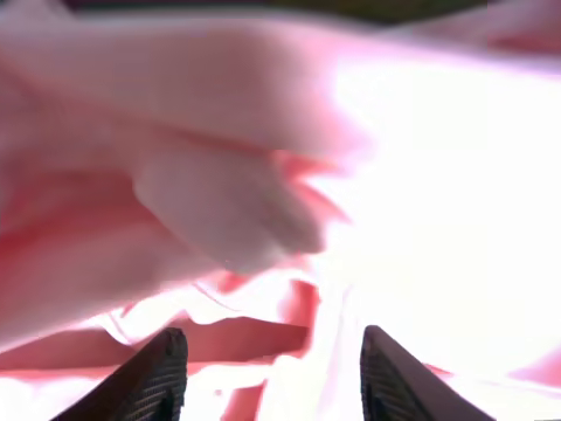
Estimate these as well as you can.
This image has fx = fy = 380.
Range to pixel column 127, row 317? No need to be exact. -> The depth is 13 centimetres.
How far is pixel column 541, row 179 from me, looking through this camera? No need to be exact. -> Approximately 14 centimetres.
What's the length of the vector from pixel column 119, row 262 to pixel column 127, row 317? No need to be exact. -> That's roughly 3 centimetres.
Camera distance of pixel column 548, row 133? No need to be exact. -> 14 centimetres or so.
